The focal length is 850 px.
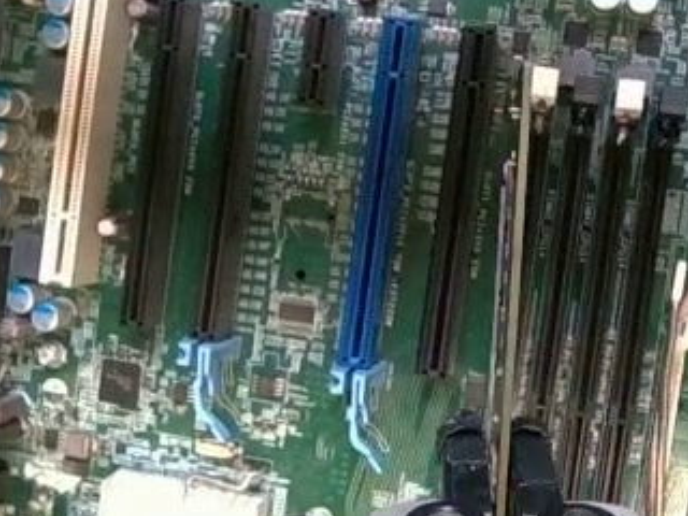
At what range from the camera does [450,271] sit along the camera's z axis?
0.703 ft

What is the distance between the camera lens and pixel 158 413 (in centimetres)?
24.3

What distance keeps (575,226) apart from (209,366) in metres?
0.099

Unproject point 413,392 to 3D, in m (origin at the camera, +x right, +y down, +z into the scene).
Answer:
(0.019, 0.035, 0.226)

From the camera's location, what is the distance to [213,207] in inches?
8.81

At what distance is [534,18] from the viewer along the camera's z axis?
8.39 inches

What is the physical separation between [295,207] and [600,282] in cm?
8.3

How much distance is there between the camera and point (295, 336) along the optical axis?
23.2 cm

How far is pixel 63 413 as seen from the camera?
24.9cm

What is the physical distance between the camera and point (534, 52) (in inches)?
8.41

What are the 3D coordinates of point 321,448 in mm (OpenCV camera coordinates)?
(-6, 51, 232)

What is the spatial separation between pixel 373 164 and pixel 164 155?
2.23 inches

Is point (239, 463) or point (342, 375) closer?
point (342, 375)

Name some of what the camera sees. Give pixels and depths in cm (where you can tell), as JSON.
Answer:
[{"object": "green motherboard", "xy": [278, 246], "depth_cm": 23.2}, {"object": "ram", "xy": [512, 269]}]

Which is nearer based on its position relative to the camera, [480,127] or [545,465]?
[545,465]

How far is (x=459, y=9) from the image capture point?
217mm

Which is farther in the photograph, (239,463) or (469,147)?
(239,463)

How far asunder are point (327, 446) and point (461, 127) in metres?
0.092
